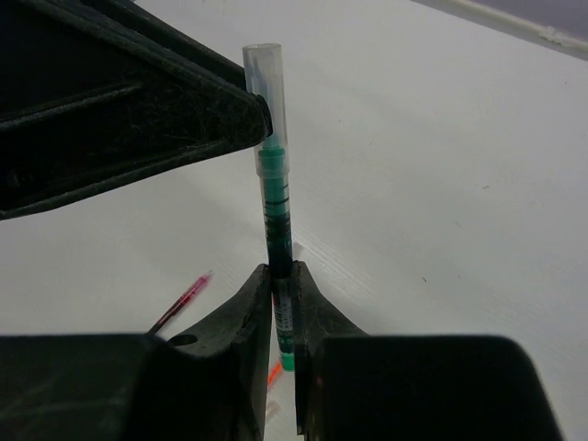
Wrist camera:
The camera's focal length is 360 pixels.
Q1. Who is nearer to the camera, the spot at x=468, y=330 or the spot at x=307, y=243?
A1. the spot at x=468, y=330

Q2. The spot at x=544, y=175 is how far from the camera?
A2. 36.5 centimeters

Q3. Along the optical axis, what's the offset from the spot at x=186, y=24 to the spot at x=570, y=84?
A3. -17.3 centimeters

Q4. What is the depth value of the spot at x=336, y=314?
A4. 9.2 centimeters

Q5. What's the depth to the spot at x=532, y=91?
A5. 40.0 centimeters

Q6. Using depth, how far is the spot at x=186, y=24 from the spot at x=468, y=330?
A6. 57.8 centimeters

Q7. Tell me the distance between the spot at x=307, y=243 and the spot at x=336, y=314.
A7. 30.3 centimeters

